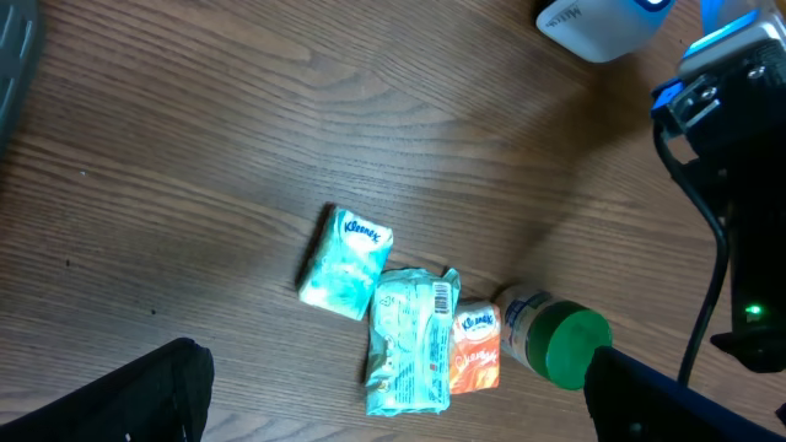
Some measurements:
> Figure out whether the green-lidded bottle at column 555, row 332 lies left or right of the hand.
right
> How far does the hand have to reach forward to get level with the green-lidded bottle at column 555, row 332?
6.4 in
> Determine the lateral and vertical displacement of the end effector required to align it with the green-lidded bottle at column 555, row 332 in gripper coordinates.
right: 4.8 in, then down: 5.3 in
